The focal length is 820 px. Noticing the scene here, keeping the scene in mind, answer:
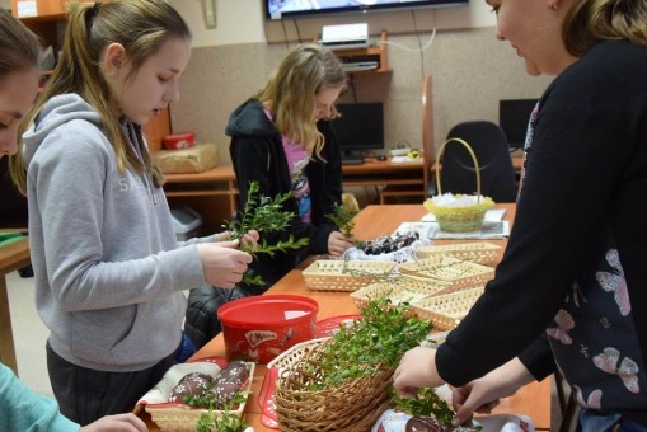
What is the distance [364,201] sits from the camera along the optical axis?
6170 mm

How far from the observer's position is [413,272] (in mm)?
2428

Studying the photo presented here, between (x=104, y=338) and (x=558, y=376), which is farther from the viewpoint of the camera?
(x=558, y=376)

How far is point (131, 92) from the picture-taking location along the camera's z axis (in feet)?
5.76

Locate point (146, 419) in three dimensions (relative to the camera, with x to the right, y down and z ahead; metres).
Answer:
(-0.34, 0.40, 1.57)

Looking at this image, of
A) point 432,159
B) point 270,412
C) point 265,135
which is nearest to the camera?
point 270,412

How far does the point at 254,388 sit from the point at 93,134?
2.00 ft

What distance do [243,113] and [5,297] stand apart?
1.46 m

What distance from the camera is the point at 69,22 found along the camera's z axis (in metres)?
1.78

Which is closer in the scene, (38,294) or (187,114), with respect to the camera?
(38,294)

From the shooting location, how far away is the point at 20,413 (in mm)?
1334

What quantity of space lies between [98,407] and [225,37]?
16.3 ft

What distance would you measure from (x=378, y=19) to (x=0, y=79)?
5.20 meters

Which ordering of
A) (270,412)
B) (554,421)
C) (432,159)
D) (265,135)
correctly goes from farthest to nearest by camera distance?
(432,159) > (554,421) > (265,135) > (270,412)

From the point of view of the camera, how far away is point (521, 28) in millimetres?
1232

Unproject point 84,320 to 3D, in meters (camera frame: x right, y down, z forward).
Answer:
(-0.51, 0.22, 1.72)

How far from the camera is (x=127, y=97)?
1.76 m

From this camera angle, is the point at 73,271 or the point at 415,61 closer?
the point at 73,271

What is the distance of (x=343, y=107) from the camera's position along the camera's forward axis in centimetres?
613

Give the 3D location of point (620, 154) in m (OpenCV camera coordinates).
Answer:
(0.36, -0.07, 1.05)

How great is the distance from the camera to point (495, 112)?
20.1 ft

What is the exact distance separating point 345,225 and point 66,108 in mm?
1384

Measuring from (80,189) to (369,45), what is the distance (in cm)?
463
